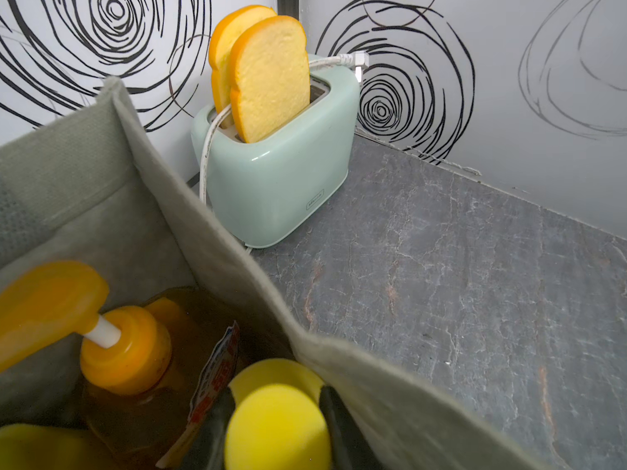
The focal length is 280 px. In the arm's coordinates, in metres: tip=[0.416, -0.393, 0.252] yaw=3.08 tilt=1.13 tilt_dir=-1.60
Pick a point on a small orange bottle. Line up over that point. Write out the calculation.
Small orange bottle: at (278, 436)
Spot straight below the gripper: (276, 396)
Error right in the picture ≈ 0.002 m
Error up in the picture ≈ -0.012 m
Picture right, in the arm's axes = (cos(yaw), sin(yaw)) = (cos(3.08), sin(3.08)) = (-0.998, 0.062)
Picture up, in the arm's axes = (-sin(yaw), cos(yaw)) = (-0.062, -0.998)
Move = error right * picture right + error up * picture up = 0.002 * (-0.998, 0.062) + (-0.012) * (-0.062, -0.998) = (-0.001, 0.012) m
New position = tip + move = (0.416, -0.393) + (-0.001, 0.012) = (0.415, -0.381) m
Distance to move = sqrt((-0.001)^2 + 0.012^2) = 0.012 m
Already lined up (within 0.02 m)? 0.012 < 0.02, so yes
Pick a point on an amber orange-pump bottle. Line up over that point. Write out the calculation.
Amber orange-pump bottle: at (126, 353)
Spot straight below the gripper: (276, 396)
Error right in the picture ≈ -0.066 m
Error up in the picture ≈ 0.019 m
Picture right, in the arm's axes = (cos(yaw), sin(yaw)) = (cos(3.08), sin(3.08)) = (-0.998, 0.062)
Picture up, in the arm's axes = (-sin(yaw), cos(yaw)) = (-0.062, -0.998)
Move = error right * picture right + error up * picture up = -0.066 * (-0.998, 0.062) + 0.019 * (-0.062, -0.998) = (0.065, -0.023) m
New position = tip + move = (0.416, -0.393) + (0.065, -0.023) = (0.481, -0.416) m
Distance to move = sqrt(0.065^2 + (-0.023)^2) = 0.069 m
Already lined up (within 0.02 m)? 0.069 >= 0.02, so no
